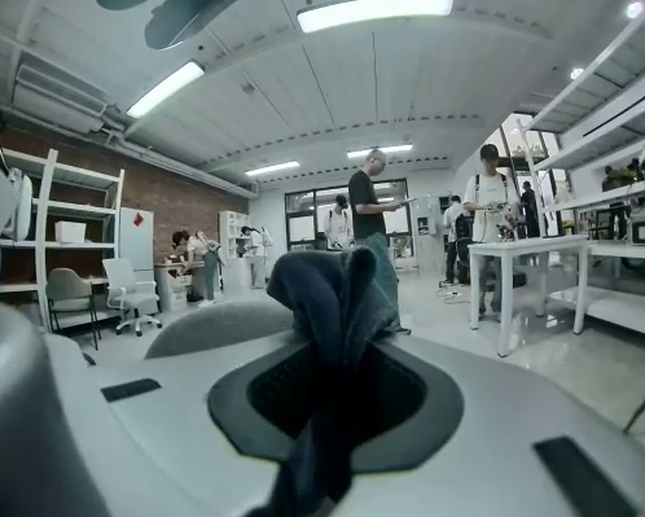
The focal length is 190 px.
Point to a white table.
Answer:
(543, 250)

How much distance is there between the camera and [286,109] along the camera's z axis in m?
2.39

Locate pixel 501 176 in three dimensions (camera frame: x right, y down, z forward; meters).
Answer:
(1.699, -0.732, 1.302)

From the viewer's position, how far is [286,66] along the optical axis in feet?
5.22

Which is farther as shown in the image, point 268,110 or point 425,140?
point 425,140

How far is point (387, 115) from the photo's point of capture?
8.382ft

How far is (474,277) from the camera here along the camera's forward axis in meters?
1.46

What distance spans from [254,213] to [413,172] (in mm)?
4519

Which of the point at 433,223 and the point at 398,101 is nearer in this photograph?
the point at 398,101

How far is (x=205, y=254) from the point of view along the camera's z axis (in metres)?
3.10

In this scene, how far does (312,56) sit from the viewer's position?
1.46 m

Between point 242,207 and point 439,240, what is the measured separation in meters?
5.35

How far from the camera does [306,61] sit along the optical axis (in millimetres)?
1530

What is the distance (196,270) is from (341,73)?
382.0 centimetres

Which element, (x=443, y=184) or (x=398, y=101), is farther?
(x=443, y=184)

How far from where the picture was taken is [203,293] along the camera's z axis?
131.58 inches

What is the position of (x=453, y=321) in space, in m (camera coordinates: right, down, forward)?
(1.323, 0.688, 1.724)

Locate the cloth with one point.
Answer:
(327, 296)

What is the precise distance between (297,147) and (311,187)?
1810mm
